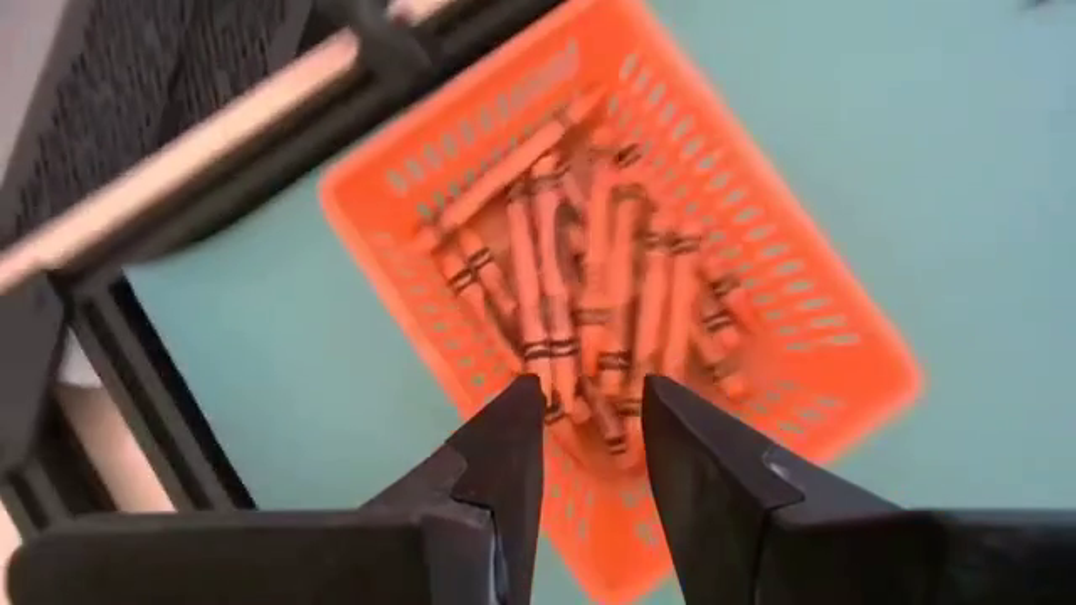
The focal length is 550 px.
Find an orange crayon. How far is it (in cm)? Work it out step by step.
Position in the image: (543, 184)
Edges: (539, 159), (574, 421)
Span in the image = sqrt((574 - 539)^2 + (421 - 159)^2) = 264 px
Physical span: about 9.6 cm
Distance = focal length * physical span / span in the image = 550 * 9.6 / 264 = 20.0 cm
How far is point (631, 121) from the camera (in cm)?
20.0
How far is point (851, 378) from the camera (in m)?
0.172
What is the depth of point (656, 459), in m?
0.096
